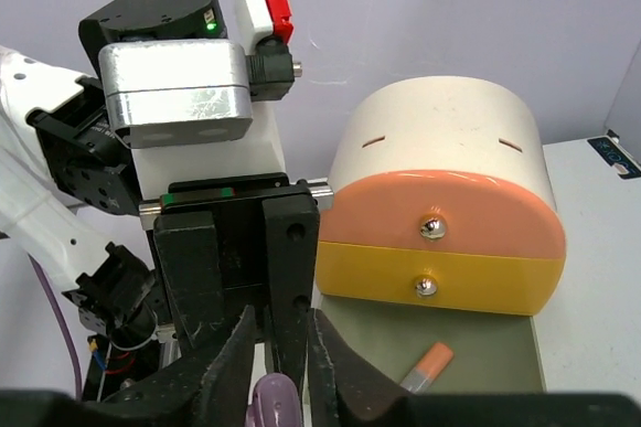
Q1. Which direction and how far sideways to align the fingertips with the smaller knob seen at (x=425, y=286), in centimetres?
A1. 12.2 centimetres right

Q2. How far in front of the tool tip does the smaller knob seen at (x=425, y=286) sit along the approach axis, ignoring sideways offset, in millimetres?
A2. Approximately 162 millimetres

